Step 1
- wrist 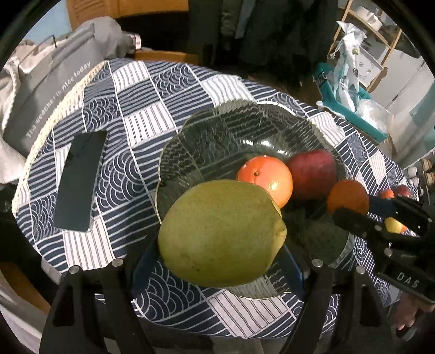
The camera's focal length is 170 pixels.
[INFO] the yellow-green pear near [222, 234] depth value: 2.9 inches
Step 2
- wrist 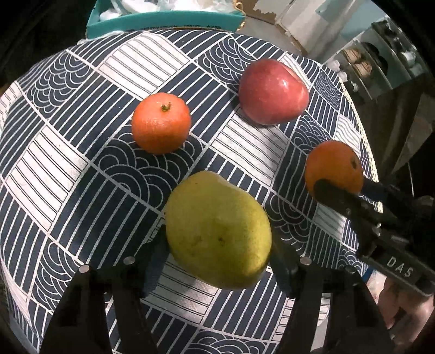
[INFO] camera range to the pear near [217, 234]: 3.1 inches
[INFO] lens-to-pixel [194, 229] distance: 3.2 inches
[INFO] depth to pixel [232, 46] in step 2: 6.2 inches
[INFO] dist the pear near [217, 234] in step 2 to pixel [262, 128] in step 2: 5.4 inches
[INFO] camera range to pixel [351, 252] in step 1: 6.8 inches
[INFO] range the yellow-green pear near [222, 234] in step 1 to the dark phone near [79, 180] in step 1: 8.9 inches
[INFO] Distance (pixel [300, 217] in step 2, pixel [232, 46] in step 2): 8.8 inches
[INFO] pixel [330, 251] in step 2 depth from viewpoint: 6.7 inches
